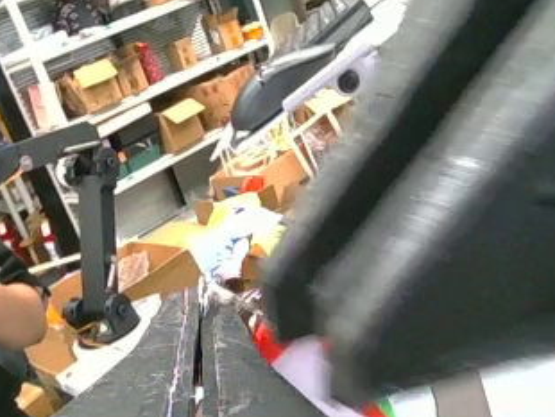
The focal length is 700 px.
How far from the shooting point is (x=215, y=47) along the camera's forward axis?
432.6 cm

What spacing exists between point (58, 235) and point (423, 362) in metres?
4.179

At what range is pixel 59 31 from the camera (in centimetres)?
371.6

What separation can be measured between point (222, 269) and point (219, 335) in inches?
100.02

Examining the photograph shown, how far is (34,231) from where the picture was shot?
4.151m

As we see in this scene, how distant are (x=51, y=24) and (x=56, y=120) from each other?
57.9cm

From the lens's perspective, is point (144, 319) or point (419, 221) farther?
point (144, 319)

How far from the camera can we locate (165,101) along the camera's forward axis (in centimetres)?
400.7

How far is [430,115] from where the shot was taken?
11.5 cm

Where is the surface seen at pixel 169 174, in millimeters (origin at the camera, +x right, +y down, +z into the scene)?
(-640, -199, 4088)

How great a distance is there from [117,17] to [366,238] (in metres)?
4.038

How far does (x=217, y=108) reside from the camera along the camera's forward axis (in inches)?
161.81

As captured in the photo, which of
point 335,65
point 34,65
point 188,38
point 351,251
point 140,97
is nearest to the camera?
point 351,251

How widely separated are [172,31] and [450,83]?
13.865 feet

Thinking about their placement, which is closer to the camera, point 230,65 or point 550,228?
point 550,228

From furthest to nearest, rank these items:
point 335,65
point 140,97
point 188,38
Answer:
point 188,38
point 140,97
point 335,65

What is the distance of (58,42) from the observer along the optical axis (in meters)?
3.628

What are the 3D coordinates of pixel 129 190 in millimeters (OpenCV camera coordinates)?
(-843, -102, 3940)

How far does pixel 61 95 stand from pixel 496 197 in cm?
374.2

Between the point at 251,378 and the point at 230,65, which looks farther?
the point at 230,65

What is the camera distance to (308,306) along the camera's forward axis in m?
0.117

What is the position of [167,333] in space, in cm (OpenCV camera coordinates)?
(-1.8, 2.1, 11.5)

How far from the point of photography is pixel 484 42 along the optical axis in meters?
0.114
